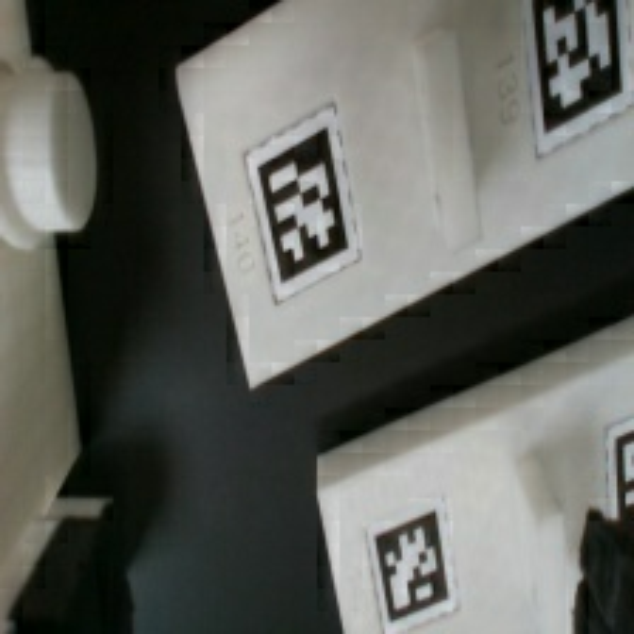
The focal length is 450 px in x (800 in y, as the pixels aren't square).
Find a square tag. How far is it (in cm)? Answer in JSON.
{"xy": [301, 185], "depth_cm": 12.2}
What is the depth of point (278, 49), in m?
0.116
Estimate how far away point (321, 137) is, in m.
0.119
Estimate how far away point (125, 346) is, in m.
0.144
